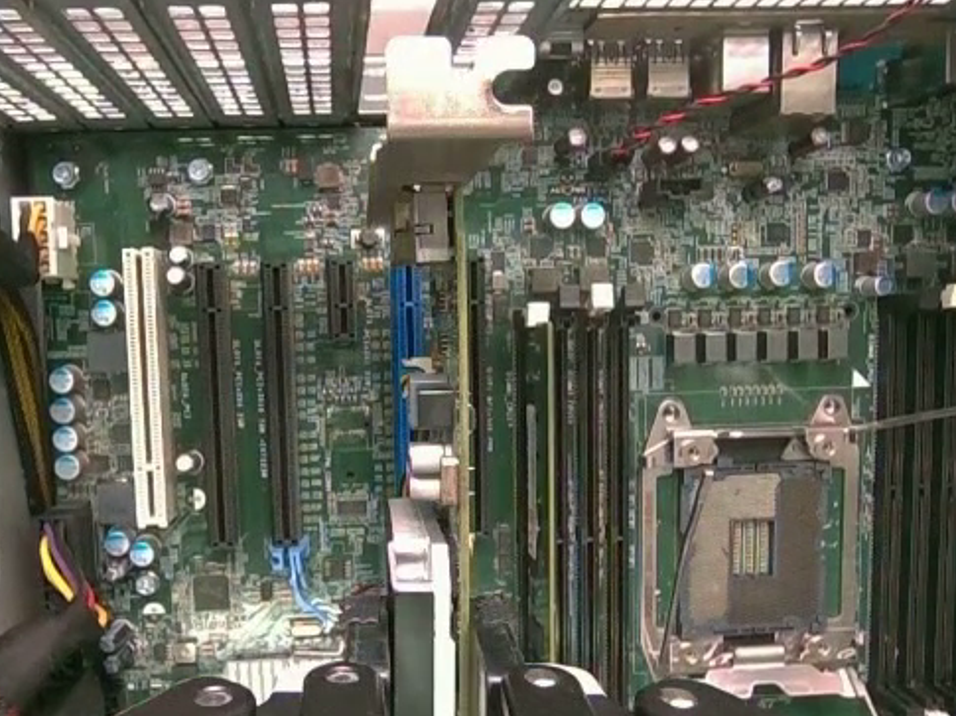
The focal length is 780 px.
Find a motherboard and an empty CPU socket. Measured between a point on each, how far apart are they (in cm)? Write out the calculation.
Motherboard: pixel (245, 393), depth ≈ 25.1 cm
Empty CPU socket: pixel (748, 543), depth ≈ 26.2 cm
Offset in the image plane ≈ 17.6 cm
Depth offset = 26.2 − 25.1 = 1.1 cm
Distance = √(offset in the image plane² + depth offset²) = √(17.6² + 1.1²) = 17.6 cm
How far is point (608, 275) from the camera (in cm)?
25.1
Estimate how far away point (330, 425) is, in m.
0.254
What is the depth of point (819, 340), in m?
0.256
